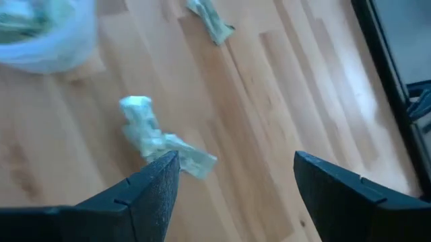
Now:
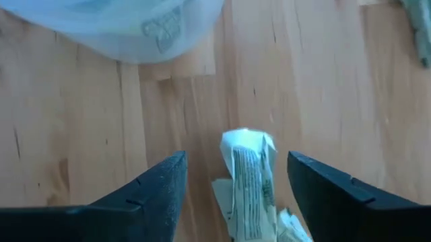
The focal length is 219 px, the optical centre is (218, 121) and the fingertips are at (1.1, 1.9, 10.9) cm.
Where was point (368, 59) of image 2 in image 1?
[189, 47]
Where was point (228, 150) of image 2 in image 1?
[125, 108]
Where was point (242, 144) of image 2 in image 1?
[131, 103]
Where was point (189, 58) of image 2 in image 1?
[86, 64]
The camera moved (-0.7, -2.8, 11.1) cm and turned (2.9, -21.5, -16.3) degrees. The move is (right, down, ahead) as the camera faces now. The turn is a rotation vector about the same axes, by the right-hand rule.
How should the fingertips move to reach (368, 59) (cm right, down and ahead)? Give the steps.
Match in image 1: (189, 47)
Lens distortion: small
With the camera's turn undone = (189, 47) rotated by (-2.9, 21.5, 16.3) degrees = (292, 63)
Parallax in x = 292 - 368 = -76 px
Pixels from centre = 292 - 218 = 74 px
Depth = (focal length * move right - pixels from centre * move ahead) / parallax = (219 * (-0.7) - 74 * 11.1) / (-76) = (-153.3 - 821.4) / (-76) = -974.7 / (-76) = 12.8 cm
Right of the camera: about 8.9 cm
Down from the camera: about -3.7 cm
Offset = (right, down, depth) - fingertips = (8.9, -3.7, 12.8) - (1.1, 1.9, 10.9) = (7.8, -5.6, 1.9) cm
Between the fingers? no
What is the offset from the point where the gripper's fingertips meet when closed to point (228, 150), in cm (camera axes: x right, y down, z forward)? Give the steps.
Match in image 1: (125, 108)
Lens distortion: small
With the camera's turn undone = (125, 108) rotated by (-2.9, 21.5, 16.3) degrees = (217, 107)
Parallax in y = 107 - 150 = -43 px
Pixels from centre = 107 - 121 = -14 px
Depth = (focal length * move down - pixels from centre * move ahead) / parallax = (219 * (-2.8) - (-14) * 11.1) / (-43) = (-613.2 - (-155.4)) / (-43) = -457.8 / (-43) = 10.6 cm
Right of the camera = (x - centre x) * depth / focal length = (228 - 218) * 10.6 / 219 = 0.5 cm
Down from the camera = (y - centre y) * depth / focal length = (150 - 121) * 10.6 / 219 = 1.4 cm
Offset = (right, down, depth) - fingertips = (0.5, 1.4, 10.6) - (1.1, 1.9, 10.9) = (-0.6, -0.5, -0.3) cm
Between the fingers? yes
